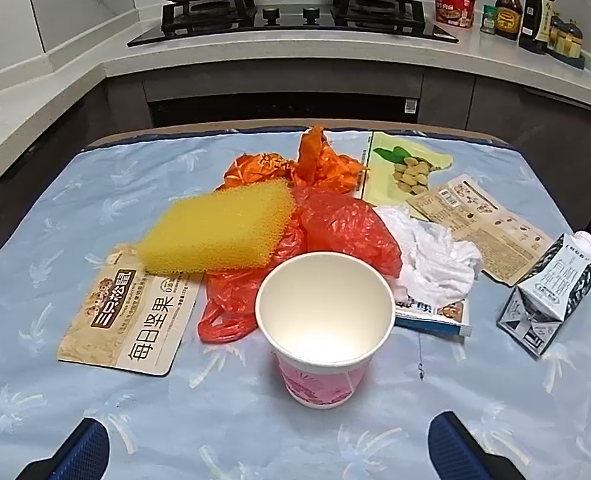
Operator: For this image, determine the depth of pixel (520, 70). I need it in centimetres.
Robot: Somewhere near 69.0 centimetres.
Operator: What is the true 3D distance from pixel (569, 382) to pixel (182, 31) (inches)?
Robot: About 39.1 inches apart.
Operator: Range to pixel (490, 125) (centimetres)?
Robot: It's 80.1 centimetres away.
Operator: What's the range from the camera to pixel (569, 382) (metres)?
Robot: It's 0.237 metres away.
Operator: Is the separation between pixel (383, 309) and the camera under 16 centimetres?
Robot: No.
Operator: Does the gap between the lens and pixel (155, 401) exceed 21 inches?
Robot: No.
